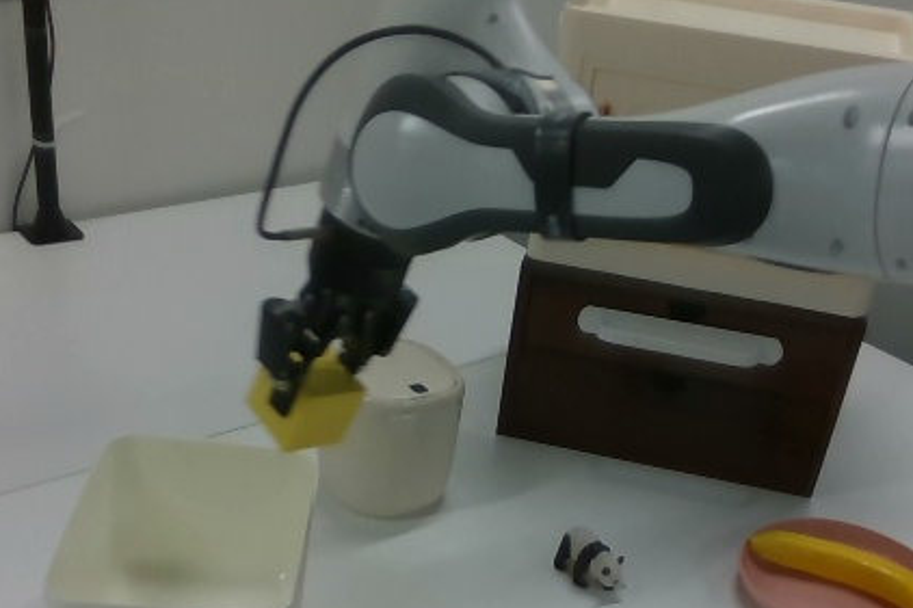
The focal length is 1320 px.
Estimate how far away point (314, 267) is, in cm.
94.9
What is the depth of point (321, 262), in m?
0.941
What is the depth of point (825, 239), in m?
0.674
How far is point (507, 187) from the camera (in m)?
0.725
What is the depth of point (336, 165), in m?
0.898
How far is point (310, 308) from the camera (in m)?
0.957
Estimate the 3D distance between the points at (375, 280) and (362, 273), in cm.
1.1
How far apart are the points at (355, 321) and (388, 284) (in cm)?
6.1
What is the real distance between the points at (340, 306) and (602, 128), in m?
0.323
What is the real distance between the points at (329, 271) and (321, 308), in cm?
3.3
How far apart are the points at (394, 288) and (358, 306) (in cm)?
4.2
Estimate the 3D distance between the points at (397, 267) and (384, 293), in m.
0.023
